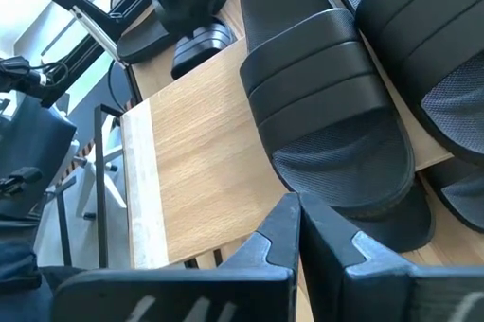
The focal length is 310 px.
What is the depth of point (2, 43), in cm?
308.5
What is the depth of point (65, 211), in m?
2.093
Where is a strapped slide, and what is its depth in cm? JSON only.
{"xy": [468, 37], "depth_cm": 16.6}
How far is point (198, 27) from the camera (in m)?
0.478
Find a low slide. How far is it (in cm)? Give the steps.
Pixel: (333, 135)
Edges: (264, 145), (385, 88)
Size in the image = sqrt((385 - 264)^2 + (145 - 88)^2) = 134 px
Actual size: about 9.3 cm
Distance from the camera = focal length * actual size / size in the image = 310 * 9.3 / 134 = 21.5 cm
